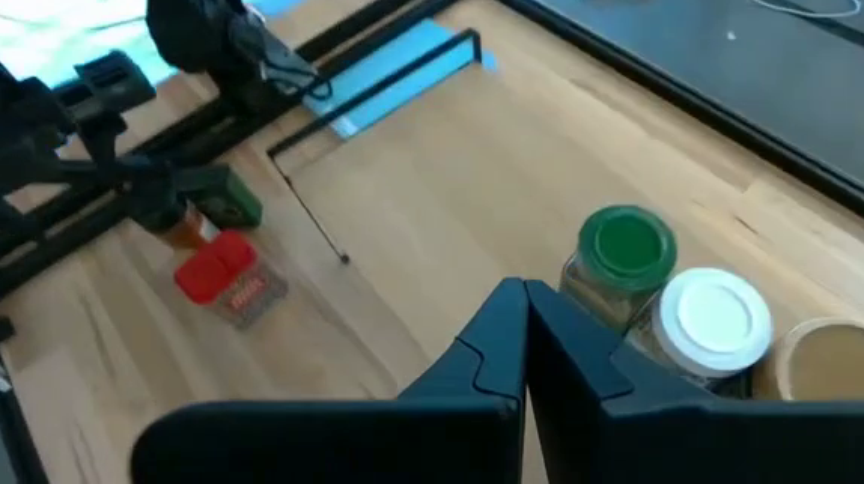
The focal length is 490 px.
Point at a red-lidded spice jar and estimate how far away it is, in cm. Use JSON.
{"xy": [226, 280], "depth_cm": 42.5}
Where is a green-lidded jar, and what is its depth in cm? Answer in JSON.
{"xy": [617, 268], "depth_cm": 21.9}
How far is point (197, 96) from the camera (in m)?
0.661
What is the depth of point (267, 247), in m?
0.532
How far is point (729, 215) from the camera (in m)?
0.511
